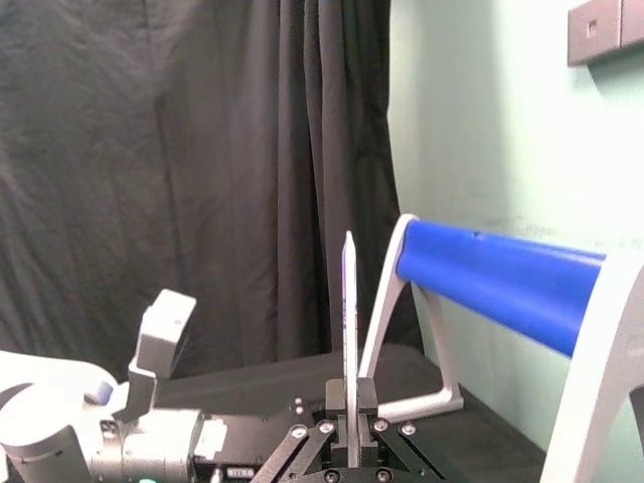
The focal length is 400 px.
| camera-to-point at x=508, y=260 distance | 31.7 cm |
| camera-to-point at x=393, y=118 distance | 129.9 cm |
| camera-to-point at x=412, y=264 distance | 46.0 cm |
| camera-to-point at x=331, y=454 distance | 13.9 cm |
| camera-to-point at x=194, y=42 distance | 110.0 cm |
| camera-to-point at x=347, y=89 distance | 88.1 cm |
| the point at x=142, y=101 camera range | 113.6 cm |
